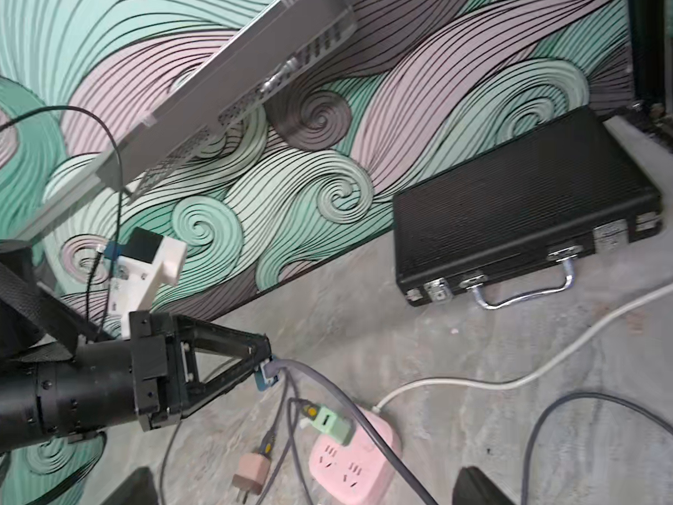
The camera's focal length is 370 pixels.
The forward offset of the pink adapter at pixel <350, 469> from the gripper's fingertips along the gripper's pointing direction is 23 centimeters.
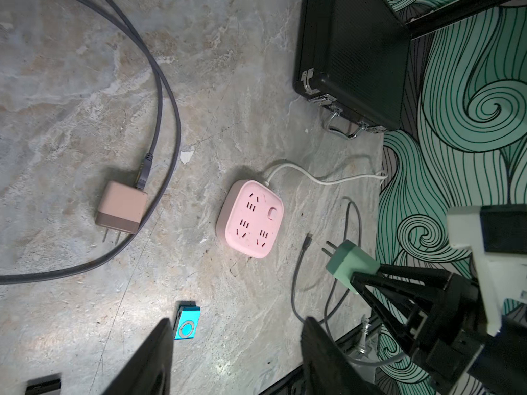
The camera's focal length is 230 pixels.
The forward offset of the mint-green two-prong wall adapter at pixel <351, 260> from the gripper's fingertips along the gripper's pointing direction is 14 centimeters.
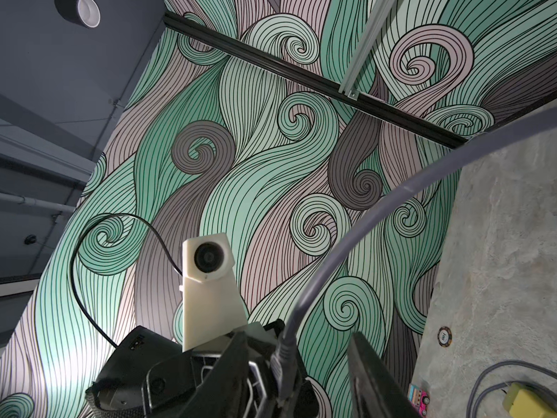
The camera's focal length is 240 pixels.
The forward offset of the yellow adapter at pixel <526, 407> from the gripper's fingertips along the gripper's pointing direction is 11 centimeters.
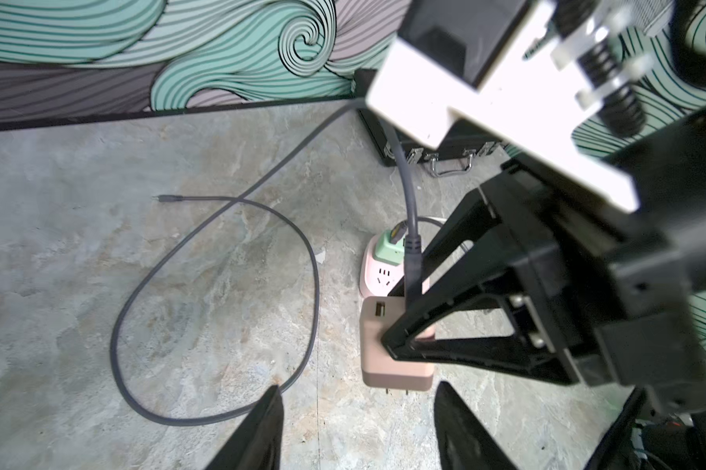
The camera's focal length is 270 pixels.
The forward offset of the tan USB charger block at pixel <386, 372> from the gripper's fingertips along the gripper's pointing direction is 4 centimeters.
